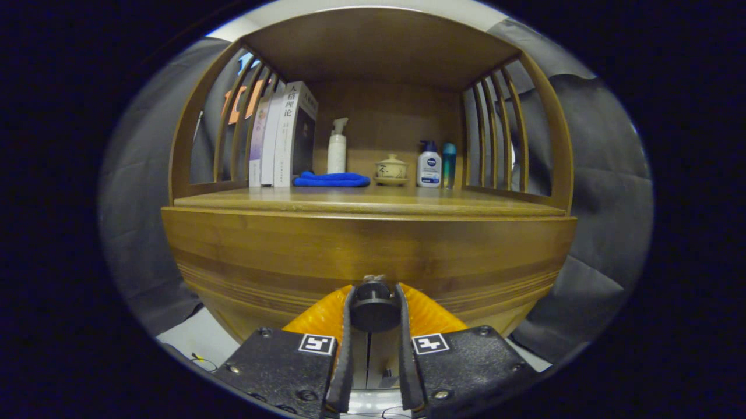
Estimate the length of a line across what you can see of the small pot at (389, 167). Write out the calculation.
Real span ≈ 7.1 cm
Opposite edges: (376, 165), (407, 167)
Span in the image = √((407 − 376)² + (167 − 165)²) = 31 px
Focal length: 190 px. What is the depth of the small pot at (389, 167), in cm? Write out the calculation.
Depth = focal length × real span ÷ span in the image = 190 × 7.1 ÷ 31 = 43.5 cm
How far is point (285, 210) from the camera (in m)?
0.147
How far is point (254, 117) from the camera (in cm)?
28.1
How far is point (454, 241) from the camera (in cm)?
15.1
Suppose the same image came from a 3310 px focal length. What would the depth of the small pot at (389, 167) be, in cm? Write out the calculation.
Depth = focal length × real span ÷ span in the image = 3310 × 7.1 ÷ 31 = 758.1 cm
